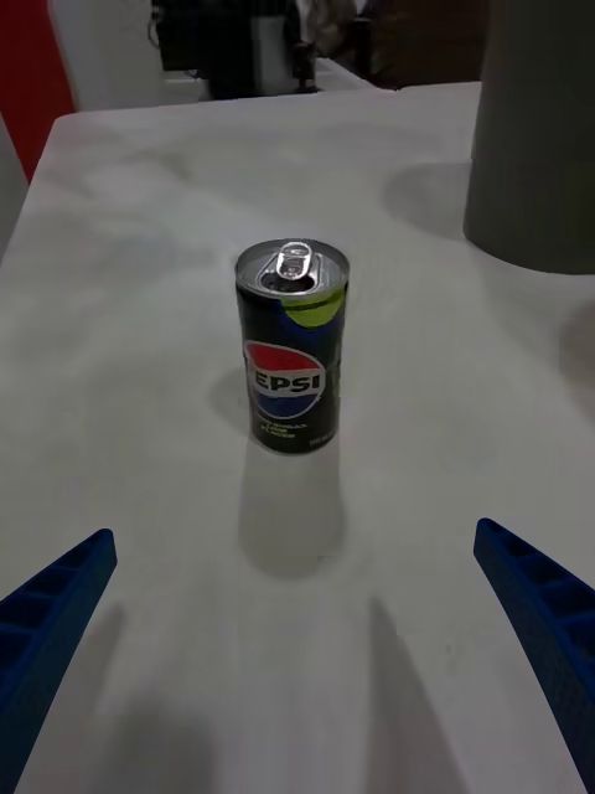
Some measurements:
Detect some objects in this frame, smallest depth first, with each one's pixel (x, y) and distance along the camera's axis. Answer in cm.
- black pepsi can: [291, 294], 19.7 cm
- gray cylindrical container: [531, 201], 38.2 cm

